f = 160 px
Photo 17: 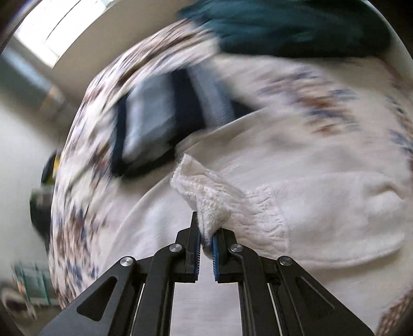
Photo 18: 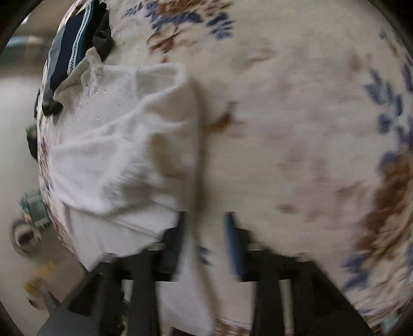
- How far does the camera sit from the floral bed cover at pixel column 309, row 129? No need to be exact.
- The depth at the floral bed cover at pixel column 309, row 129 is 5 in.
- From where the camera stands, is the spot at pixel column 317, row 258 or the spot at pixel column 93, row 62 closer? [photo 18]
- Comparing the spot at pixel column 317, row 258 and the spot at pixel column 93, row 62, the smaller distance from the camera belongs to the spot at pixel column 317, row 258.
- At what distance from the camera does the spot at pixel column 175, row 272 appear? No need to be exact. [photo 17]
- The z-distance from the camera to the spot at pixel column 175, row 272 is 2 in.
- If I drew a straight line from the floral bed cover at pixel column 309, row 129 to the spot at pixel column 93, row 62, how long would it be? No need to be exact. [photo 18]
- The vector from the floral bed cover at pixel column 309, row 129 to the spot at pixel column 93, row 62 has a length of 13 in.
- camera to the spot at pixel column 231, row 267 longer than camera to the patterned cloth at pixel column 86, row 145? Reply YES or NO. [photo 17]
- NO
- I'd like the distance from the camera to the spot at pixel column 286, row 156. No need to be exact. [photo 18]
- The image puts the spot at pixel column 286, row 156 at a depth of 5 in.
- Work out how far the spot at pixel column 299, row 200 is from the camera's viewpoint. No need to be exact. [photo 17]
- From the lens, the spot at pixel column 299, row 200 is about 4 in away.
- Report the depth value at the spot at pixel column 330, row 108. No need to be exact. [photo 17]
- Along the camera's viewing axis, the spot at pixel column 330, row 108 is 5 in out.
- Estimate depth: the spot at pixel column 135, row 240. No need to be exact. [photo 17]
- The range from the camera to the spot at pixel column 135, row 240 is 6 in.
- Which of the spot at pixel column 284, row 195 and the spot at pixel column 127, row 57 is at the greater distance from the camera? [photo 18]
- Between the spot at pixel column 127, row 57 and the spot at pixel column 284, row 195, the one that lies farther from the camera is the spot at pixel column 127, row 57.
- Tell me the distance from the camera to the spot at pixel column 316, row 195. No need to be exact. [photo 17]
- In camera coordinates, the spot at pixel column 316, row 195 has a depth of 4 in.
